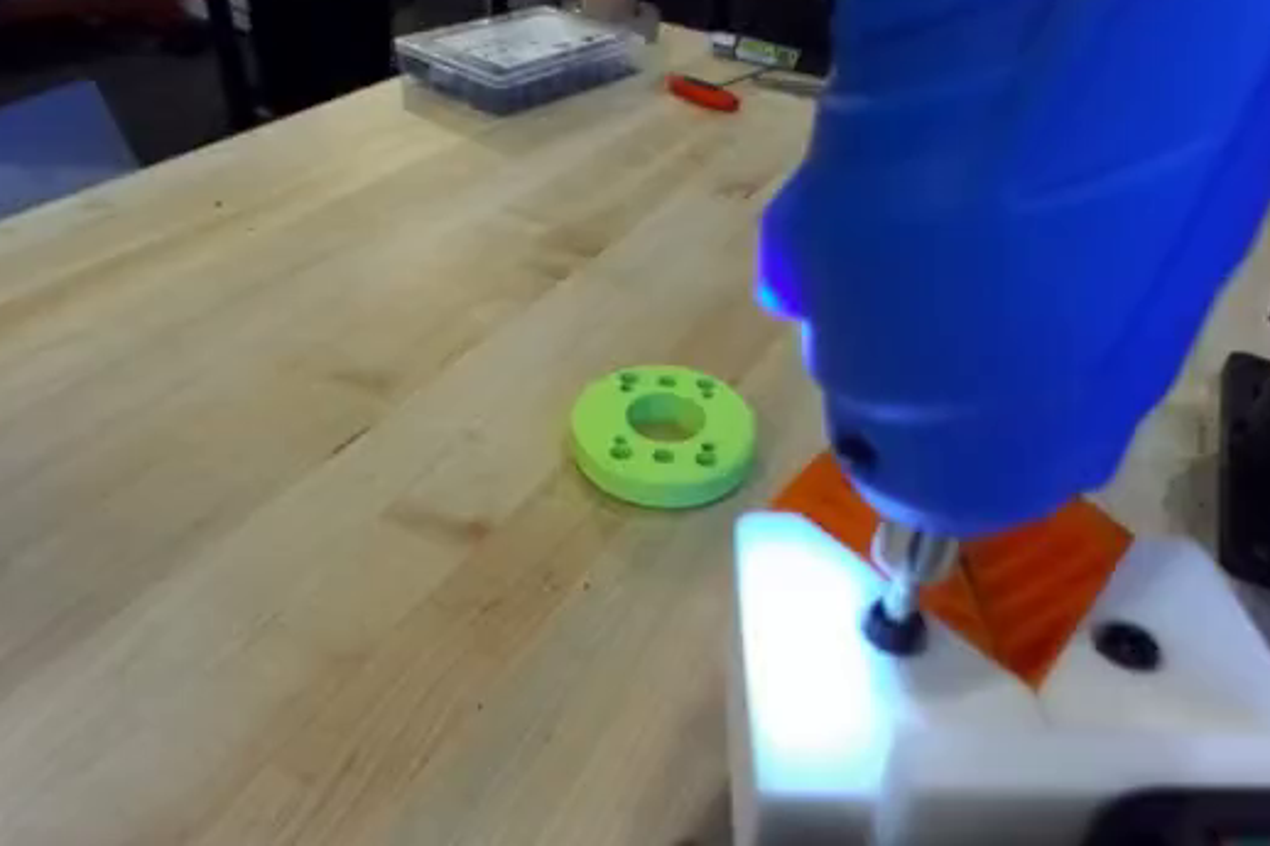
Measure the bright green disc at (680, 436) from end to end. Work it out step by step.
Actual size ≈ 8.4 cm
Edges: (572, 436), (753, 436)
Size in the image = 753 - 572 = 181 px
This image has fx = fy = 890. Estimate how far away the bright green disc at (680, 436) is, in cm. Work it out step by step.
Distance = focal length * actual size / size in the image = 890 * 8.4 / 181 = 41.3 cm
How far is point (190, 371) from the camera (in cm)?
44.7
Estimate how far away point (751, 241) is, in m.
0.62
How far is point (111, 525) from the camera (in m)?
0.36
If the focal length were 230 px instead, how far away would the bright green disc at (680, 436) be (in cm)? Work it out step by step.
Distance = focal length * actual size / size in the image = 230 * 8.4 / 181 = 10.7 cm
